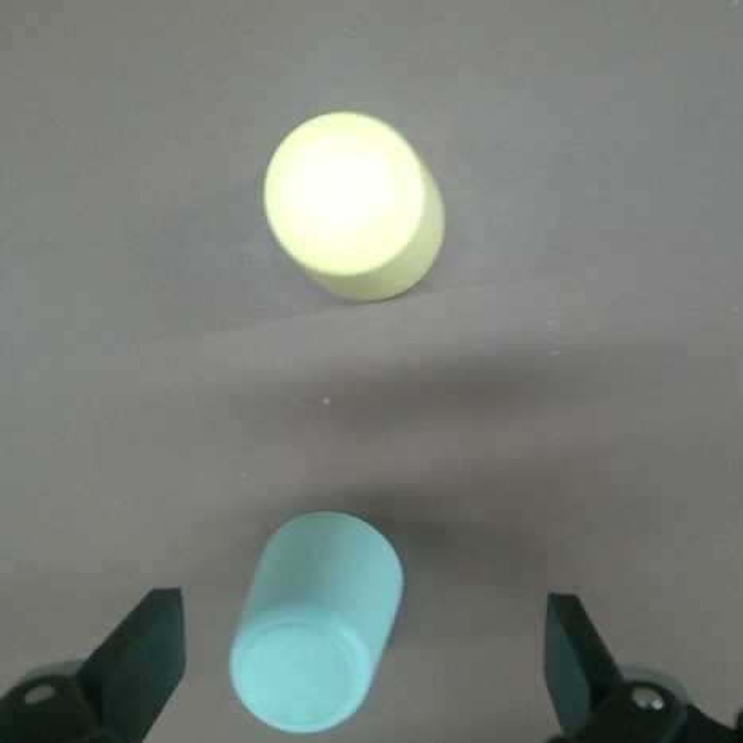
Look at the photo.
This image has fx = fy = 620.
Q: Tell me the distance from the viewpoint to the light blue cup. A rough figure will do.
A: Close to 26cm.
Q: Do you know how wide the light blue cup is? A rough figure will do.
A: Around 6cm, I'd say.
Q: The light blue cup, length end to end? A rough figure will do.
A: Around 10cm, longest side.
